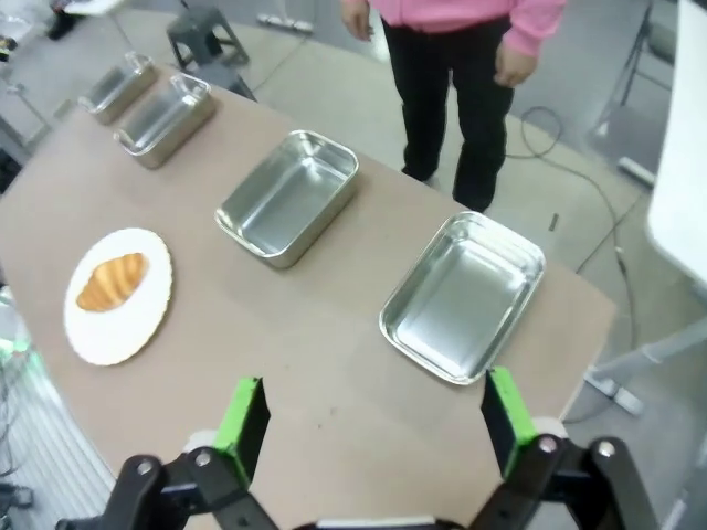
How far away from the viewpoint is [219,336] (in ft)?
1.630

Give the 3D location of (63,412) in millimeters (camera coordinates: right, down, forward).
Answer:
(-605, 290, 637)

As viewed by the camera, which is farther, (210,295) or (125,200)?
(125,200)

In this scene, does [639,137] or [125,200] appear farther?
[639,137]

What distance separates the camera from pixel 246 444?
119 mm

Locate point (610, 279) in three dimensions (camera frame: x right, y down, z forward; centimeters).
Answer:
(98.5, 2.6, 131.7)

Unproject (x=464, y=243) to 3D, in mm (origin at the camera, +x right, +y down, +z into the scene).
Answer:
(140, -38, 493)

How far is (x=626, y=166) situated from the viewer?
145.6 cm

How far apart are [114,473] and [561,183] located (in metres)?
1.745

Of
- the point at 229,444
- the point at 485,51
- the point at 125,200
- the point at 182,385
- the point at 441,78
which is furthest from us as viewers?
the point at 441,78

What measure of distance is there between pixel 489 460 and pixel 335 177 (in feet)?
1.400

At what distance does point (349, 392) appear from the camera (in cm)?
44.6

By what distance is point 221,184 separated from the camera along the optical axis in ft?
1.952

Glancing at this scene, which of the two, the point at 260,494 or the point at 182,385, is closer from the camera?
the point at 260,494

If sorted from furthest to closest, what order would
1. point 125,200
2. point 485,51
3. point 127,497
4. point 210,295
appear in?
point 485,51
point 125,200
point 210,295
point 127,497

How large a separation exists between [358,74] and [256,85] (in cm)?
58.6

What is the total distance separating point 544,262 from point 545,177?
1.327 meters

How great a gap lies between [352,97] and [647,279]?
1611 mm

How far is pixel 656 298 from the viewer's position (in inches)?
49.31

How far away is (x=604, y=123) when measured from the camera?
1.601m

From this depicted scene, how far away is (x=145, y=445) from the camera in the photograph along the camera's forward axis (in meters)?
0.448

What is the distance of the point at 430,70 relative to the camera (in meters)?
0.962

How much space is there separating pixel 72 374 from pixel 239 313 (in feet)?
1.030
